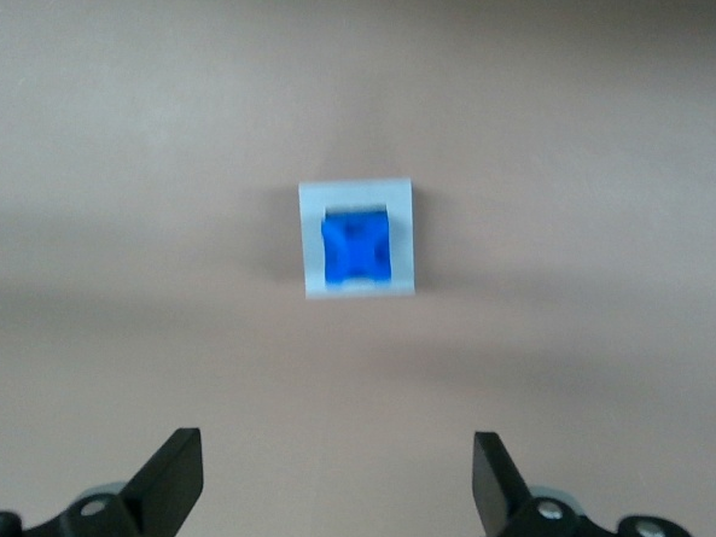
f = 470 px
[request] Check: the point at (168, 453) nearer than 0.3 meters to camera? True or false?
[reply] True.
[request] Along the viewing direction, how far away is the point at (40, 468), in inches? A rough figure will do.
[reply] 20 inches, roughly.
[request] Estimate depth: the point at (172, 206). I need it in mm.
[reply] Roughly 462 millimeters from the viewpoint.
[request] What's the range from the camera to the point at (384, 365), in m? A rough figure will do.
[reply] It's 0.48 meters away.
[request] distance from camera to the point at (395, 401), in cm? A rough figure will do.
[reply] The point at (395, 401) sits about 49 centimeters away.
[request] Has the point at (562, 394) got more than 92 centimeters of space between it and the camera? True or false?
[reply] False.
